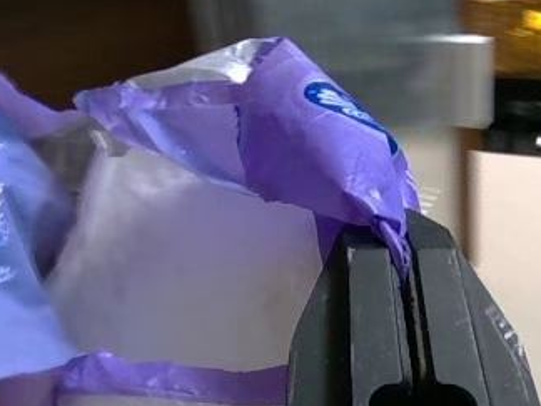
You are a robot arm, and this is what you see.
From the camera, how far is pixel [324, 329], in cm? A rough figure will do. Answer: 8 cm
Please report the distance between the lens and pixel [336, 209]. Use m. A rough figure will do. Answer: 0.09 m
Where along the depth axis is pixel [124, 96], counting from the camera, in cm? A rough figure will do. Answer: 14 cm
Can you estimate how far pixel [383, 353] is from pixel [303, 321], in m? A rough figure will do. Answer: 0.01 m
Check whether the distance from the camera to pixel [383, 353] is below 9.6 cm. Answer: yes
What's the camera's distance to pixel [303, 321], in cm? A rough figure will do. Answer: 8 cm
